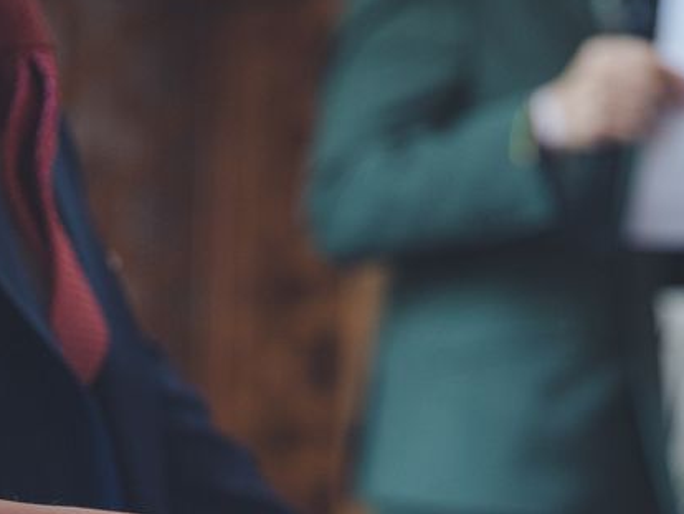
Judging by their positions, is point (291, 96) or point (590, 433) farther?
point (291, 96)

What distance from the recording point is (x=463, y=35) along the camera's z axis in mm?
1561

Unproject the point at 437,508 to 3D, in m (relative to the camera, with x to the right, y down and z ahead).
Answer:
(0.10, 0.25, 1.52)

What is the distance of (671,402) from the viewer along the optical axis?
6.87ft

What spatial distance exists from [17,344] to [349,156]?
2.77 ft

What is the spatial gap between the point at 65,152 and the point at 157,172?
8.30 feet

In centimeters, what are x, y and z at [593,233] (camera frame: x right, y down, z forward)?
(25, -2, 153)

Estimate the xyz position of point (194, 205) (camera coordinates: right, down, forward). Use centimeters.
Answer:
(-36, -12, 364)

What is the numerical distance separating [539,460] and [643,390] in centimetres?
14

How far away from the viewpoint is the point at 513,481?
1.50 m

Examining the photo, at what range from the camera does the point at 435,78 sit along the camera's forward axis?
1547 mm

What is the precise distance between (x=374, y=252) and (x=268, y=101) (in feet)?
7.02

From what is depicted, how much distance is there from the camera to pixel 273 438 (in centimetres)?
363

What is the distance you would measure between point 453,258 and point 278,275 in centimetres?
210

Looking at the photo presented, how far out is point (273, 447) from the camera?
363 cm

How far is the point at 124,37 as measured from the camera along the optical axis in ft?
11.4

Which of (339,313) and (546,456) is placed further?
(339,313)

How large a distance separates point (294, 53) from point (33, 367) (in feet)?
9.51

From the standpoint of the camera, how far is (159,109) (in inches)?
140

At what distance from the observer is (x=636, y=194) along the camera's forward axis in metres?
1.51

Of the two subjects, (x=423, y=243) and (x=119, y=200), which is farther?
(x=119, y=200)
